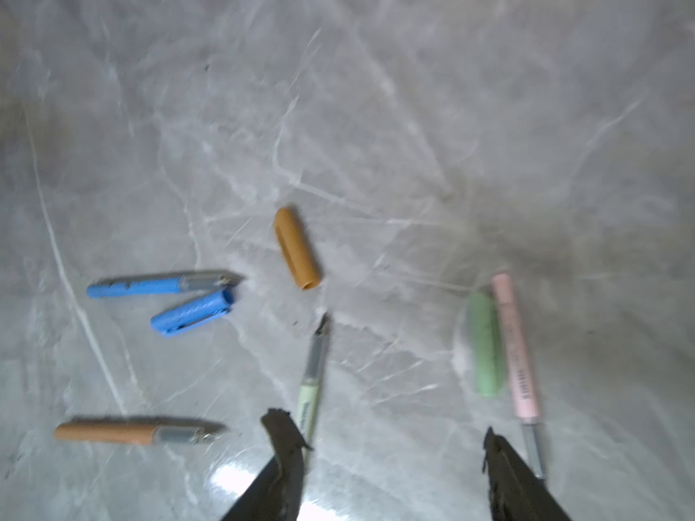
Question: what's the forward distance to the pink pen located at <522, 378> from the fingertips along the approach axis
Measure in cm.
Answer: 8.3

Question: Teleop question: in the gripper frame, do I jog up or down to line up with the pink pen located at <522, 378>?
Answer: down

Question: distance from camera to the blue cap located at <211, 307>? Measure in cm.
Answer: 22.0

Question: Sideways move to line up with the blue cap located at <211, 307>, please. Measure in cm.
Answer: left 12.4

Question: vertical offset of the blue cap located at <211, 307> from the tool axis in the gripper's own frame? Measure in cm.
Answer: down 3.0

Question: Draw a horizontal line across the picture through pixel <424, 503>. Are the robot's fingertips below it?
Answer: no

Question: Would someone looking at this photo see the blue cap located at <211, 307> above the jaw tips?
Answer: yes

